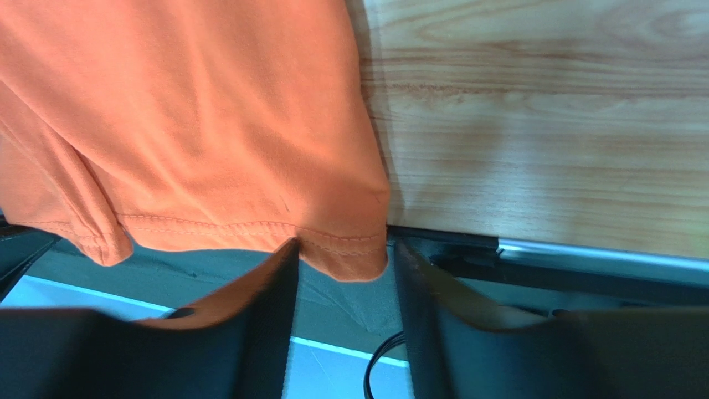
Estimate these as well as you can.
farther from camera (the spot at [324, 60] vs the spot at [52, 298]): the spot at [52, 298]
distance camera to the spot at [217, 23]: 0.101 meters
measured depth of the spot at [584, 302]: 0.130 meters
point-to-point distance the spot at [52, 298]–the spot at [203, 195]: 0.357 meters
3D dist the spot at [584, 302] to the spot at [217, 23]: 0.155 meters
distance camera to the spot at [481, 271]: 0.138 meters
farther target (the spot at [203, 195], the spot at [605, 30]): the spot at [203, 195]
